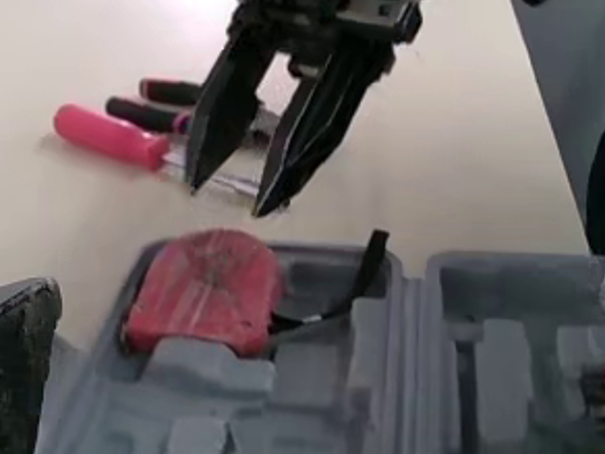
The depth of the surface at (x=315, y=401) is 289 millimetres.
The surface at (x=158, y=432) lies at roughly 278 millimetres from the camera.
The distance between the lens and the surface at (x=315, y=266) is 348 millimetres.
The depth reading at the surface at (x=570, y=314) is 324 millimetres.
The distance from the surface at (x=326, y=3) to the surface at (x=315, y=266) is 108 millimetres.
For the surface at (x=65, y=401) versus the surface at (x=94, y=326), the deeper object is the surface at (x=94, y=326).
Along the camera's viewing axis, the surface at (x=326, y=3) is 306 millimetres out.
